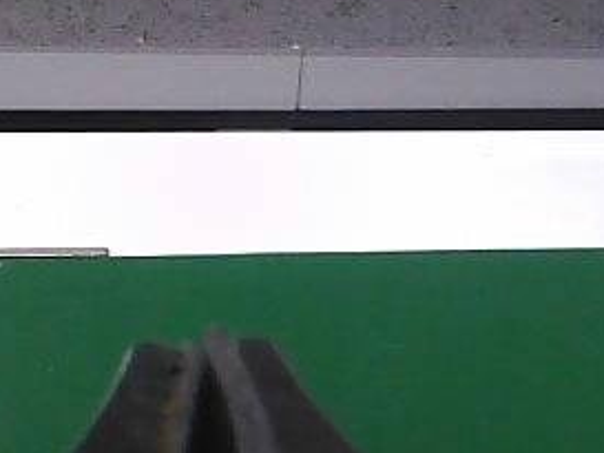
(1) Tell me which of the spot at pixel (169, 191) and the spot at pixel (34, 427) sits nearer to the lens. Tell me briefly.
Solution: The spot at pixel (34, 427), by the look of it.
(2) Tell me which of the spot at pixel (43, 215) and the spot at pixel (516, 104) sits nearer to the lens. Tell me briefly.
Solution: The spot at pixel (43, 215), by the look of it.
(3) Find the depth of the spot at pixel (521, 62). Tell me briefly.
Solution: 616 mm from the camera.
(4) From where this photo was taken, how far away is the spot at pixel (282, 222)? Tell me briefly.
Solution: Depth: 565 mm.
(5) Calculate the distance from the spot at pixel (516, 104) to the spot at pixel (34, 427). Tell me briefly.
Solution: Roughly 372 mm.
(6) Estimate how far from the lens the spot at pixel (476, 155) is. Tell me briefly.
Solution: Depth: 622 mm.
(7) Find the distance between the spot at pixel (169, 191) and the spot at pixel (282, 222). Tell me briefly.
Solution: Roughly 64 mm in a straight line.
